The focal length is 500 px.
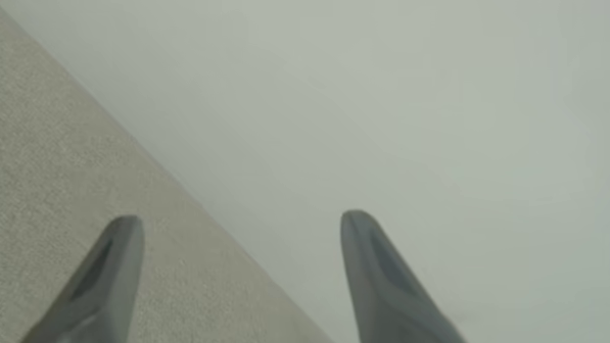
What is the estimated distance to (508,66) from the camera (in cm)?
67.2

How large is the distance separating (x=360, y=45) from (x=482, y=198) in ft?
1.044

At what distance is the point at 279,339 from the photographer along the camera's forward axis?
1.508ft

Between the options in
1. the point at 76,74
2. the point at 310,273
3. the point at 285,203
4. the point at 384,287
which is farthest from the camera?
the point at 310,273

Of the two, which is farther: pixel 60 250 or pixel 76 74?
pixel 76 74

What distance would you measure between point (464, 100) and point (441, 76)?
0.051 m

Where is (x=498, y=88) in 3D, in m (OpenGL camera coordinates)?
(0.254, 0.110, -0.685)

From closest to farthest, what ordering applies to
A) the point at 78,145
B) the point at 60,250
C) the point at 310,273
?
the point at 60,250 → the point at 78,145 → the point at 310,273

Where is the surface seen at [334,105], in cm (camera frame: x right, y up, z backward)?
(3.7, 8.6, -66.0)

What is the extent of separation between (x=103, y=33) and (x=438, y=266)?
0.614m

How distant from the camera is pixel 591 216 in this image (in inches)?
32.39

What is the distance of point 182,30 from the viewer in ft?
1.904

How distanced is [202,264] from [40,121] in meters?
0.169

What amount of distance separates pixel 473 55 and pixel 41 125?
1.728 ft

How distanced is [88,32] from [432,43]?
41.5 centimetres

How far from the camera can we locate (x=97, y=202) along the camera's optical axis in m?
0.324

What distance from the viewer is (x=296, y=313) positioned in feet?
1.783

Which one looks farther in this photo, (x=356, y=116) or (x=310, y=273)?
(x=310, y=273)

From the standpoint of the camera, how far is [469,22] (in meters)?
0.634

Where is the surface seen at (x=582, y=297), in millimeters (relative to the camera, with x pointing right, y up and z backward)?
(497, -227, -918)

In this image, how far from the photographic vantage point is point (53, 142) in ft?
1.059

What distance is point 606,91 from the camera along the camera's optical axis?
2.338ft

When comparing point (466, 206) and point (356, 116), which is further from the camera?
point (466, 206)
